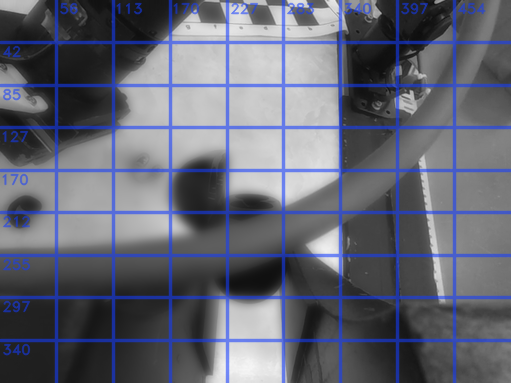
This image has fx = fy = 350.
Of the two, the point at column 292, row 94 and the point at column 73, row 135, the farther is the point at column 292, row 94.
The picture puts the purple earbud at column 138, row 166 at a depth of 12.7 inches.
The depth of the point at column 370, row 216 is 16.1 inches.
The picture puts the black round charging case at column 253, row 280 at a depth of 3.9 inches.
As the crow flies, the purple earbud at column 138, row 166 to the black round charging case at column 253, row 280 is 10.0 inches.
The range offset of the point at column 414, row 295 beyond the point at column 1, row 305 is 13.8 inches.
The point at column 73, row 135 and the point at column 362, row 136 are 14.3 inches apart.
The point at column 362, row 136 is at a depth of 17.9 inches.
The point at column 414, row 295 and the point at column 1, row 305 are 16.5 inches apart.
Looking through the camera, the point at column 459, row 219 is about 18.1 inches away.
